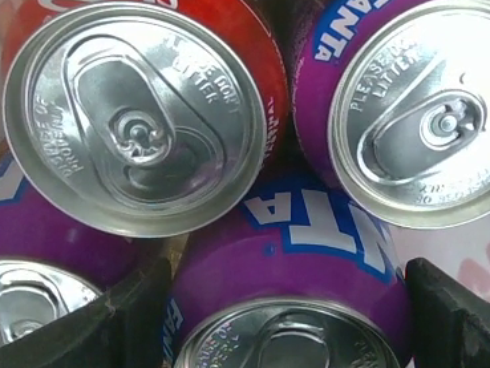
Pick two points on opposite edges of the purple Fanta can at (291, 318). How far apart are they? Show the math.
True span ≈ 5.7 cm
Edges: (167, 318), (410, 318)
Span in the image = 410 − 167 = 243 px
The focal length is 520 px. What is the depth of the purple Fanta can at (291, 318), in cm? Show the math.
Distance from the camera = focal length × true span ÷ span in the image = 520 × 5.7 ÷ 243 = 12.2 cm
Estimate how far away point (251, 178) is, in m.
0.118
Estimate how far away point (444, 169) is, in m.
0.122
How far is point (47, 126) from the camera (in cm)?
10.8
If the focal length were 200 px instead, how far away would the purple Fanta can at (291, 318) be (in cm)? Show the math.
Distance from the camera = focal length × true span ÷ span in the image = 200 × 5.7 ÷ 243 = 4.7 cm
